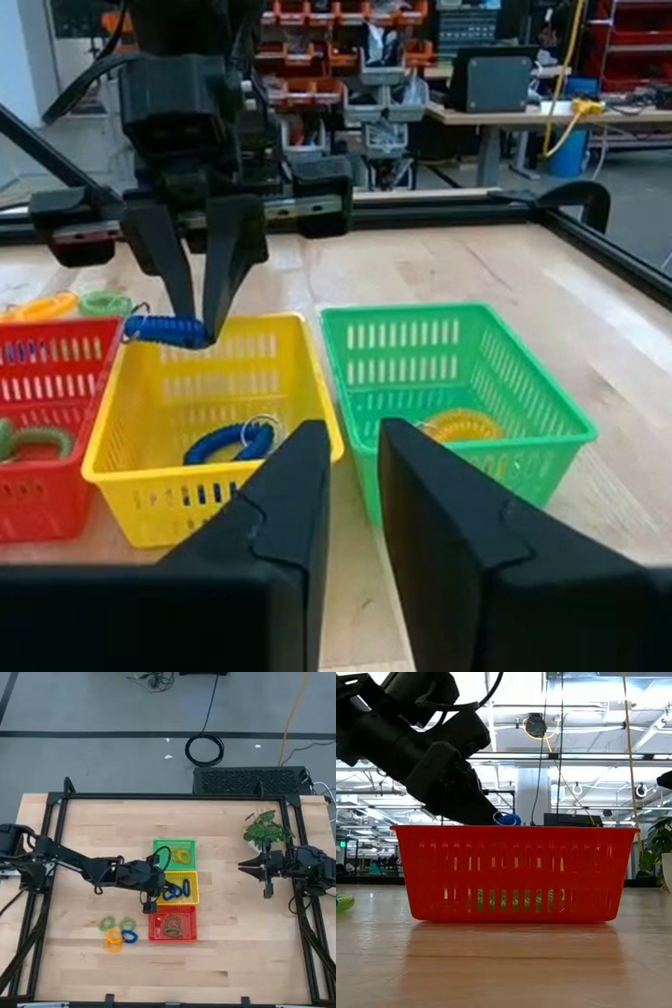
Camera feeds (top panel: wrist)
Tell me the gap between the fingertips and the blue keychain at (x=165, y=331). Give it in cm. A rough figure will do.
21
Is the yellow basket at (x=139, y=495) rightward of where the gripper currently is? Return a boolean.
False
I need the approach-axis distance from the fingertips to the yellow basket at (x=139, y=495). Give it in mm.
120
